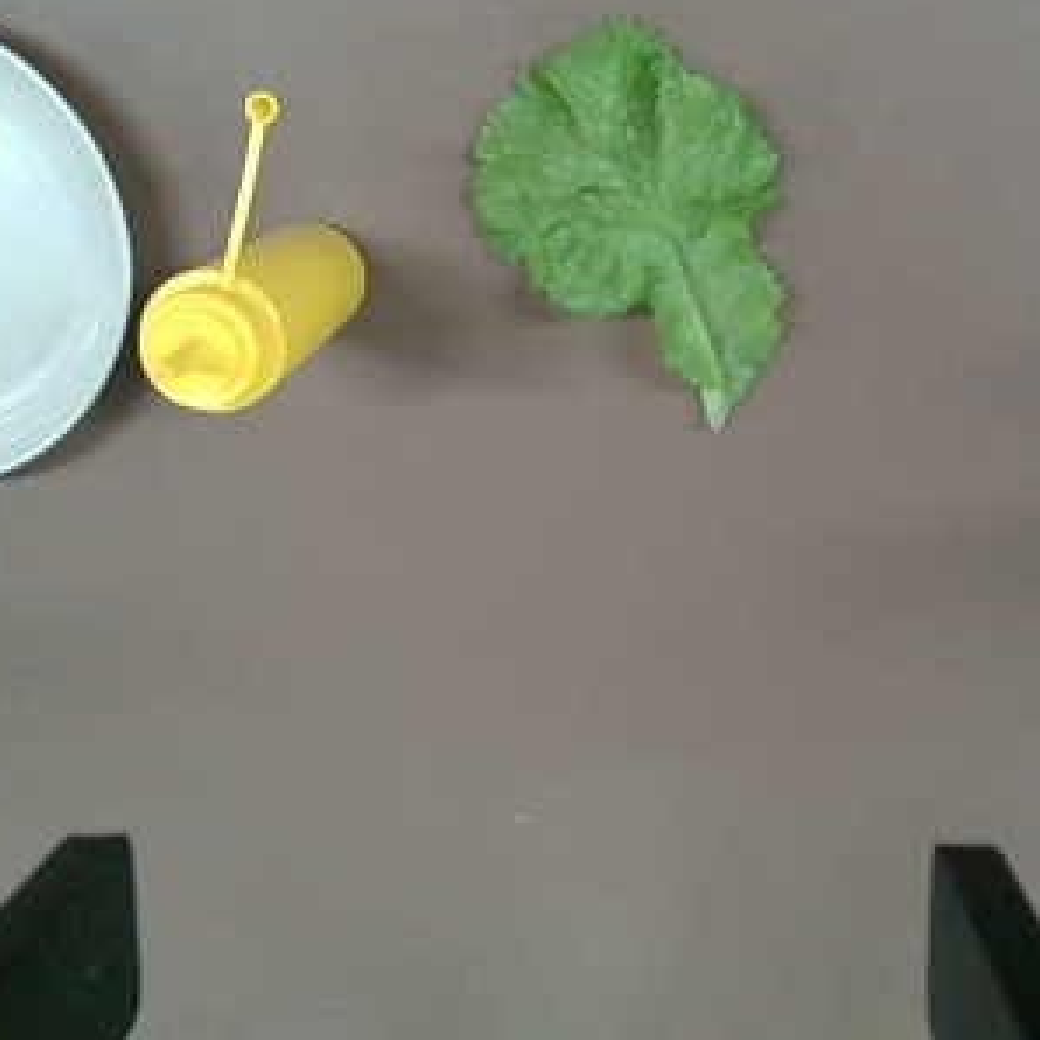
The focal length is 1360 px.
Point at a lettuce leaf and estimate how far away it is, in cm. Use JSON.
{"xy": [621, 169], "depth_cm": 55.1}
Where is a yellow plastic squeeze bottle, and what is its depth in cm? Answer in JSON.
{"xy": [225, 327], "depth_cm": 42.6}
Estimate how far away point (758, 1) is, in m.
0.55
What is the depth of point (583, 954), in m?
0.66
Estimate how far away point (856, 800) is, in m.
0.64
